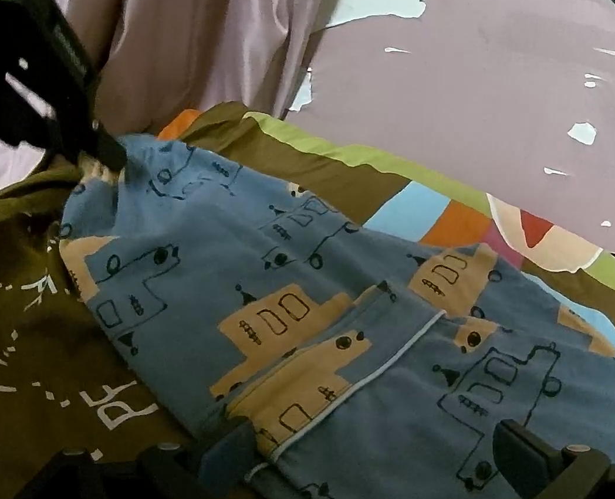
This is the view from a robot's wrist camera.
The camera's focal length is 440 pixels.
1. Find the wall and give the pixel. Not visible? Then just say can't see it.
(546,63)
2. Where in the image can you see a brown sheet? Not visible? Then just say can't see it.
(18,362)
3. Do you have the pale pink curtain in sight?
Yes.
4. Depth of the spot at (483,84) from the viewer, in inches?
Around 16.2 inches.
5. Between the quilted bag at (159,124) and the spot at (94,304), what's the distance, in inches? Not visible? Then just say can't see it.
can't see it
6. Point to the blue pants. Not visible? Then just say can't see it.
(370,280)
